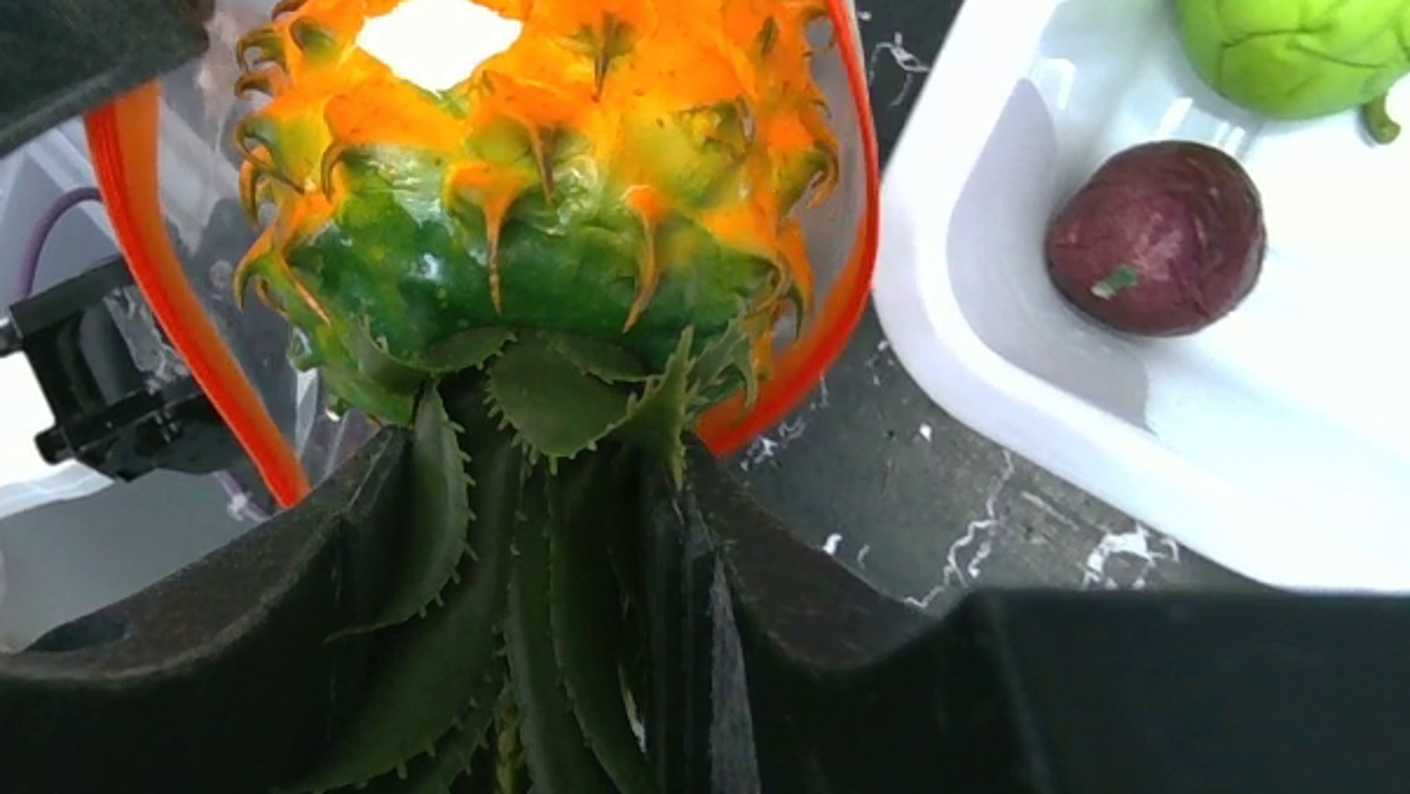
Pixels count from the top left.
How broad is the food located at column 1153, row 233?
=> 0.06 metres
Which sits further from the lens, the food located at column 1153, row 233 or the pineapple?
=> The food
